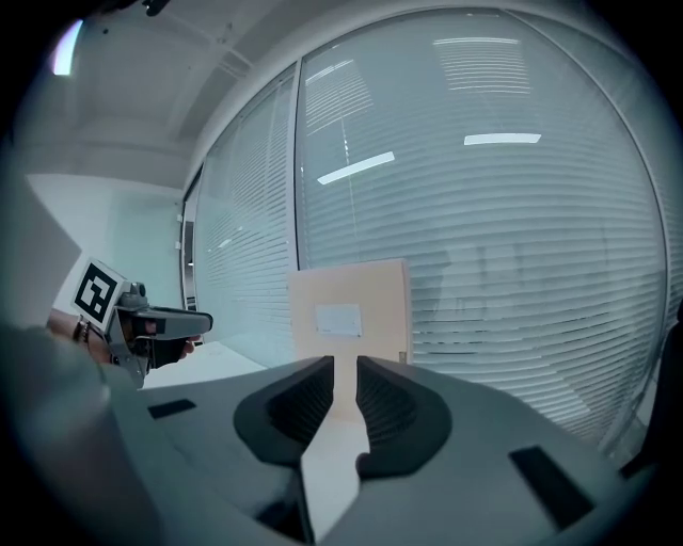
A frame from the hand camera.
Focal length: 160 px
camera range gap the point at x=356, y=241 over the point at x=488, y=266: 127mm
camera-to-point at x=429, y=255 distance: 278mm
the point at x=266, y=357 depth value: 542mm
